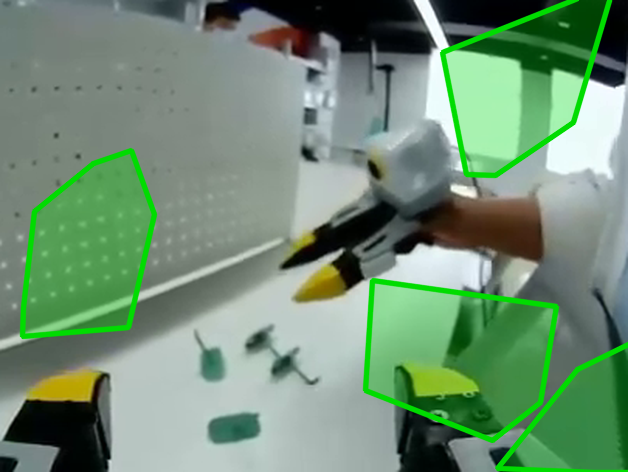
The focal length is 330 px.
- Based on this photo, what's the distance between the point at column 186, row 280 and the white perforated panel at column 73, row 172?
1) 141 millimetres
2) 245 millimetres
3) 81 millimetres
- 2
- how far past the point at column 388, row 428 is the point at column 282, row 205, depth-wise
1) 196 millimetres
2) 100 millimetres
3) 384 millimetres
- 3
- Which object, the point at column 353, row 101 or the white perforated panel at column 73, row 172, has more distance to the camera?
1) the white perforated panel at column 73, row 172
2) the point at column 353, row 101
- 2
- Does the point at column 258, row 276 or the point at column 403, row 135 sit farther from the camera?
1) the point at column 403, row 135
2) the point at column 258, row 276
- 2
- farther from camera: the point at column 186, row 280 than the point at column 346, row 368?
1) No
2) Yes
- 2
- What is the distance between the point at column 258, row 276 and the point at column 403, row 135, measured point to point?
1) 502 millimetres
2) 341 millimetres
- 2
